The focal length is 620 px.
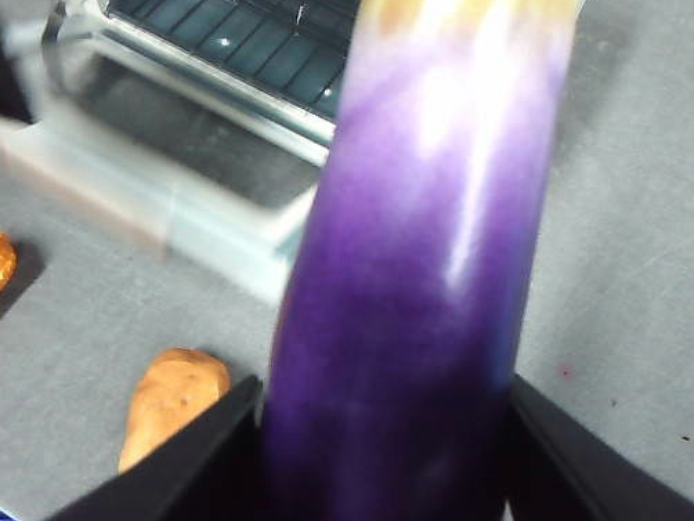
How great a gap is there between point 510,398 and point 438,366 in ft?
0.091

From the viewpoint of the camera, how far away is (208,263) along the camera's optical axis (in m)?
0.465

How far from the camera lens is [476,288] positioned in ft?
0.278

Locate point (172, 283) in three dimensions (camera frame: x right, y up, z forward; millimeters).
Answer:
(-125, -17, 456)

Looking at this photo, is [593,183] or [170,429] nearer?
[170,429]

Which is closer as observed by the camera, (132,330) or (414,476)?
(414,476)

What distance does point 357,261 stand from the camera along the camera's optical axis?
0.278ft

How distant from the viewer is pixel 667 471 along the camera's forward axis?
0.417m

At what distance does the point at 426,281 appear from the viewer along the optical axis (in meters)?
0.083

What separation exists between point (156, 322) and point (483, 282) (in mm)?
389

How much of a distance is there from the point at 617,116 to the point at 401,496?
55.4cm

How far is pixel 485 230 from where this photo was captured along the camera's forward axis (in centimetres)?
8.5

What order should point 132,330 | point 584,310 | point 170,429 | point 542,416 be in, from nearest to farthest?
point 542,416 < point 170,429 < point 132,330 < point 584,310

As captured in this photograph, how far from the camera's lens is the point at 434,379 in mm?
83

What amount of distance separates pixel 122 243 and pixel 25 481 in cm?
16.7

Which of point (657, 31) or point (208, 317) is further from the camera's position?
point (657, 31)

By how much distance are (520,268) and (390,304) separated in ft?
0.069

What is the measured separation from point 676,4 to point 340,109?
679mm

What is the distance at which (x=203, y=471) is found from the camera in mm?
88

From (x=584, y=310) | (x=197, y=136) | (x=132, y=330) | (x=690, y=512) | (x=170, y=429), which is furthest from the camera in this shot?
(x=197, y=136)

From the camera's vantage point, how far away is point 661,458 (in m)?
0.420

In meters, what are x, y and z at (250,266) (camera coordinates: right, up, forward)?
(-0.071, -0.004, 0.466)

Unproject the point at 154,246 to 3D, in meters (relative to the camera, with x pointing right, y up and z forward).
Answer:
(-0.142, 0.010, 0.468)
